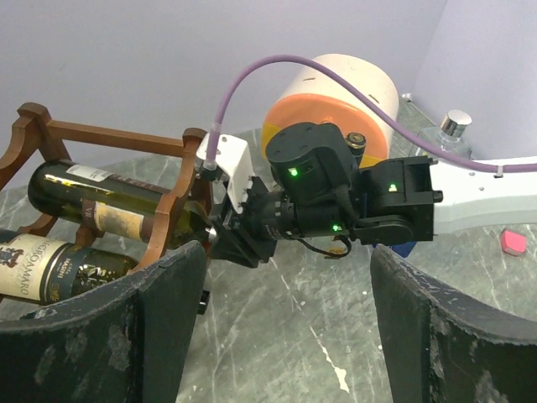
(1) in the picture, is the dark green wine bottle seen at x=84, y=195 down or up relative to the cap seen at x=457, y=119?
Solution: Down
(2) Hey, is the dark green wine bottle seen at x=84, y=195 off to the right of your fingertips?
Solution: Nope
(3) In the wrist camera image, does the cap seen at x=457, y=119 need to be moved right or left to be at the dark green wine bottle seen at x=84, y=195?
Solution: Left
